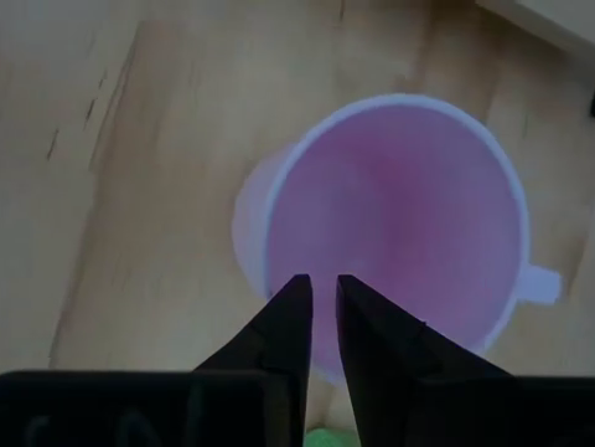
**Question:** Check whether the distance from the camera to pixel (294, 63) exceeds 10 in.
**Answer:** No

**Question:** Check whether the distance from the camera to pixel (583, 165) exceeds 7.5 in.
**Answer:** Yes

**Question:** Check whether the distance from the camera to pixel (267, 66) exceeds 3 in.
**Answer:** Yes

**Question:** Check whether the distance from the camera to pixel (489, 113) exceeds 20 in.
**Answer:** No

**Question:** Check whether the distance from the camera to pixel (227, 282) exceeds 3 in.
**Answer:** Yes

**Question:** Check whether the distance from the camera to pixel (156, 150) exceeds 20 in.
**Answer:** No

